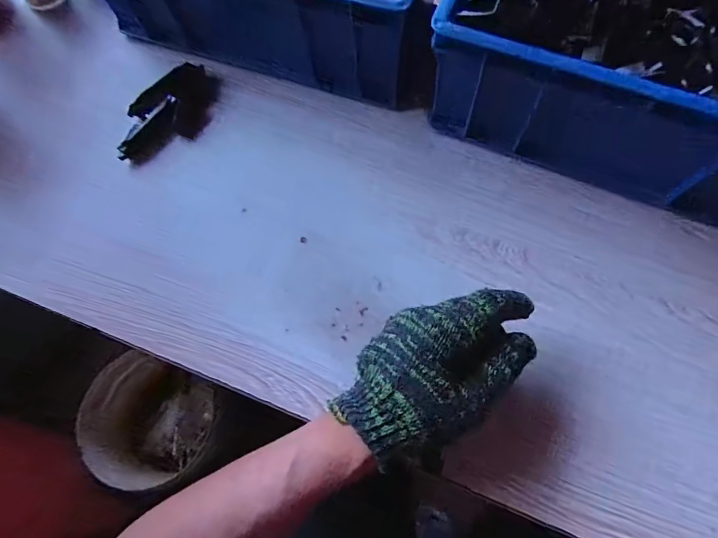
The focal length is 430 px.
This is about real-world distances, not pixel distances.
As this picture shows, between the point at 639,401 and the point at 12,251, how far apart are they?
34.36 inches

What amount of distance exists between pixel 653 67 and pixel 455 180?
17.5 cm

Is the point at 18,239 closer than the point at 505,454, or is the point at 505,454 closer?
the point at 505,454

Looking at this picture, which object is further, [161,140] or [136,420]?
[136,420]

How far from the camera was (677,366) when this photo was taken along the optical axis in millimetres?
347

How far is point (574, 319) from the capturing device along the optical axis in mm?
367

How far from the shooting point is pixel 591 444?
0.337 meters

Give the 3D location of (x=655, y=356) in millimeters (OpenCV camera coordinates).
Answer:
(246, 71, 351)

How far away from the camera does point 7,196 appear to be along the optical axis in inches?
25.06

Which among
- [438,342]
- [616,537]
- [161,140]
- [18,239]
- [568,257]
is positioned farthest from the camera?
[18,239]

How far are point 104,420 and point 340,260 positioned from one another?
774 millimetres

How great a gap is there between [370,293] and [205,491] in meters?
0.191

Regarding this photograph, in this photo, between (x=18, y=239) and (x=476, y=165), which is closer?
(x=476, y=165)

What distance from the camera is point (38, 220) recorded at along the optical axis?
2.447 ft

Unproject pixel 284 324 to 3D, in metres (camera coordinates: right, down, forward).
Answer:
(-0.063, 0.047, 0.387)

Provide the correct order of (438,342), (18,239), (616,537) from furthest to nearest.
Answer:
(18,239)
(616,537)
(438,342)

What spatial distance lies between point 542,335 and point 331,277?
188 millimetres

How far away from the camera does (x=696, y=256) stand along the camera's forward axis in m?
0.370

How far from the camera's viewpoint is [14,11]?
1.748 ft

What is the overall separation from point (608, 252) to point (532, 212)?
74 mm

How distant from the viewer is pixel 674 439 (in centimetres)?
33.1

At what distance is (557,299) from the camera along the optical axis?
0.374 meters

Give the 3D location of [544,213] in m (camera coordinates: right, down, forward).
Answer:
(0.174, -0.052, 0.394)
